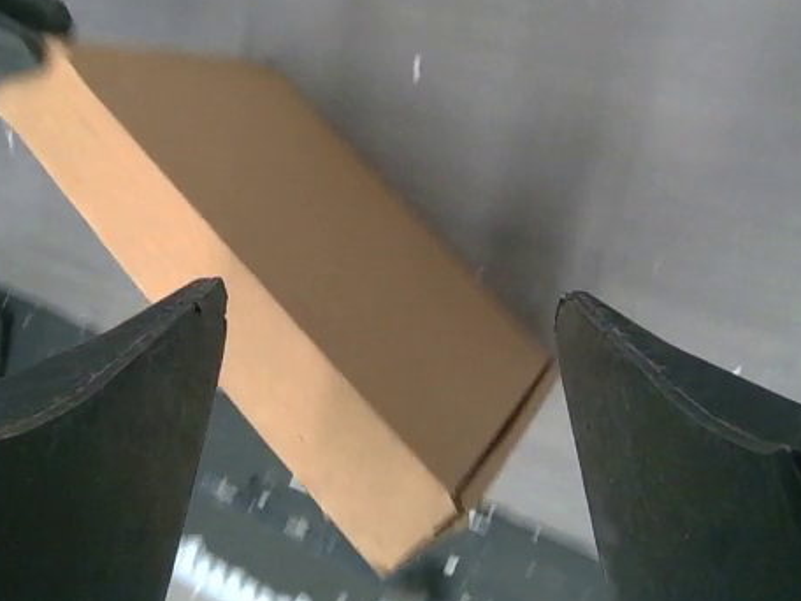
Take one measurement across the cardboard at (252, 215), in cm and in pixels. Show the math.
Actual size ≈ 19.7 cm
Endpoints: (113, 50), (483, 489)
Size in pixels = √((483 − 113)² + (489 − 50)²) = 574 px
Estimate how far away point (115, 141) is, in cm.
22.0
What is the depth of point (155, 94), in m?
0.25
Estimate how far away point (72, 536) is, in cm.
8.1
